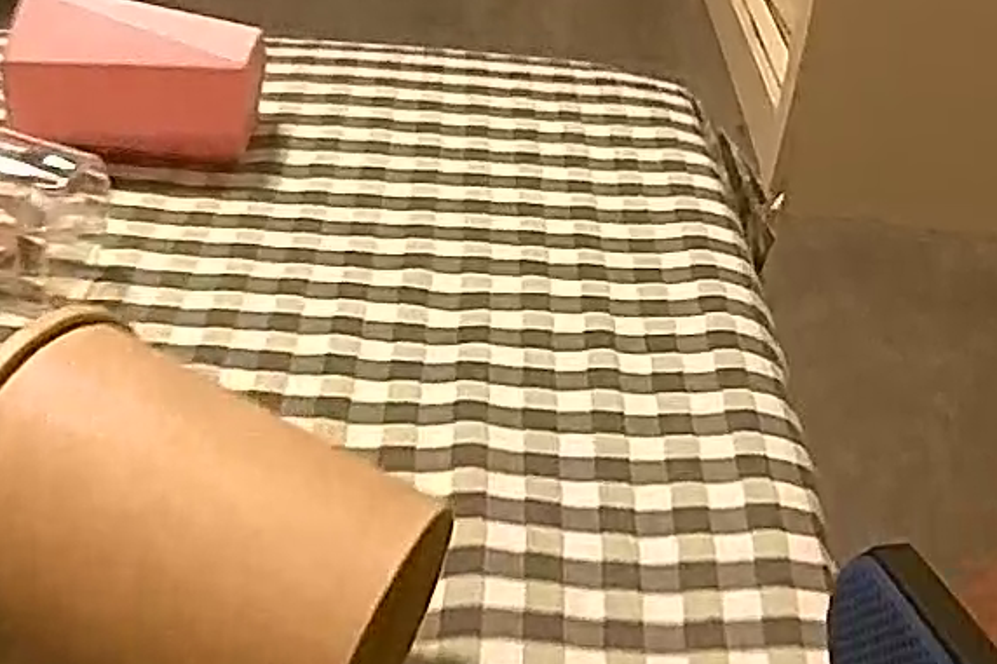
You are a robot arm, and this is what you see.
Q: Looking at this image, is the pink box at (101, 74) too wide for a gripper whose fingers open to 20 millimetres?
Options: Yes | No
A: Yes
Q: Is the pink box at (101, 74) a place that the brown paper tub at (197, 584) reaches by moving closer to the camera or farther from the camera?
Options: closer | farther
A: farther
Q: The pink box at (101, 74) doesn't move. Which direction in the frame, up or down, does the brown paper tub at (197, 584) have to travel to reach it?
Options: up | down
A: up
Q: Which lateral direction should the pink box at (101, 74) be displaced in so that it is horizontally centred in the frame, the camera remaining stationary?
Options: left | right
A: right
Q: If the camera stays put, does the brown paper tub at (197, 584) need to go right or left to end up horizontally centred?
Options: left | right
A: right
